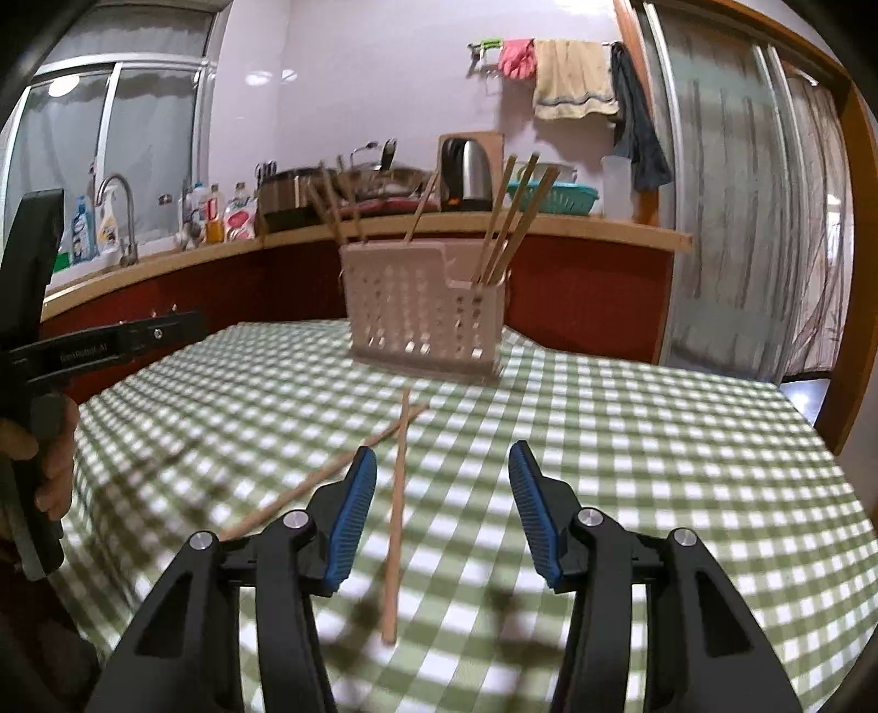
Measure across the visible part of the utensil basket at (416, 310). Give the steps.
Physical size ≈ 14.3 cm
Edges: (422, 239), (422, 370)
Apparent size = 370 − 239 = 131 px
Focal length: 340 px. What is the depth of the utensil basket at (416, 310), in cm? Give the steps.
Distance = focal length × physical size ÷ apparent size = 340 × 14.3 ÷ 131 = 37.1 cm
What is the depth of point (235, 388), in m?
0.356
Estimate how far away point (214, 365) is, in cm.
42.7
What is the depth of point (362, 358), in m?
0.412
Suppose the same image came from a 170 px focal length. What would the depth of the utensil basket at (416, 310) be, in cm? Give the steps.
Distance = focal length × physical size ÷ apparent size = 170 × 14.3 ÷ 131 = 18.6 cm
